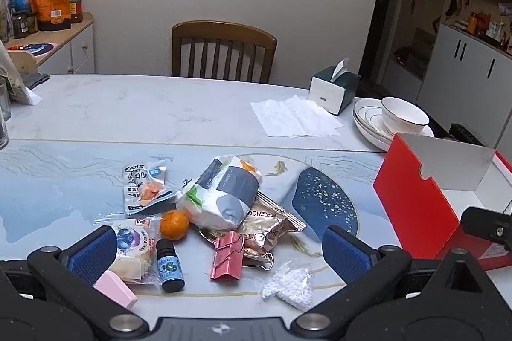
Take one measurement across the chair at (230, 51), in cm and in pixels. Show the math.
Actual size ≈ 44.2 cm
Opposite edges: (171, 46), (275, 55)
Apparent size = √((275 − 171)² + (55 − 46)²) = 104 px
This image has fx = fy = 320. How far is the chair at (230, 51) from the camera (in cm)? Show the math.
Distance = focal length × actual size / apparent size = 320 × 44.2 / 104 = 136.0 cm
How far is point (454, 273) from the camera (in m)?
0.073
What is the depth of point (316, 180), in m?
0.503
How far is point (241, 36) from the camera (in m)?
1.282
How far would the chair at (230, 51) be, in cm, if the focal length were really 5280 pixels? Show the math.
Distance = focal length × actual size / apparent size = 5280 × 44.2 / 104 = 2244.0 cm
